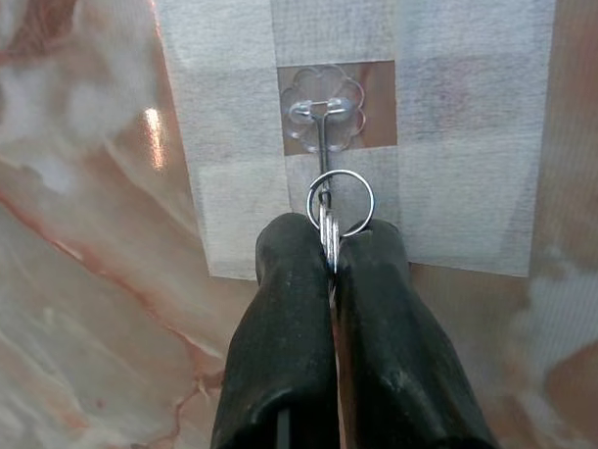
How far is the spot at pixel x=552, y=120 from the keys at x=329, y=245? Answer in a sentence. A string stretched from the spot at pixel x=552, y=120 to the keys at x=329, y=245 would measure 0.060 m.
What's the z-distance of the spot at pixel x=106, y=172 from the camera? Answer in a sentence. As far as I can tell, the spot at pixel x=106, y=172 is 0.127 m from the camera.
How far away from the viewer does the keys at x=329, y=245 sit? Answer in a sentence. The distance from the camera to the keys at x=329, y=245 is 0.105 m.
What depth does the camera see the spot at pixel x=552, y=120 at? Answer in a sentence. In camera coordinates, the spot at pixel x=552, y=120 has a depth of 0.091 m.
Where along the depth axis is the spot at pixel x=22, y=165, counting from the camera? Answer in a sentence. The camera's distance to the spot at pixel x=22, y=165 comes out to 0.138 m.
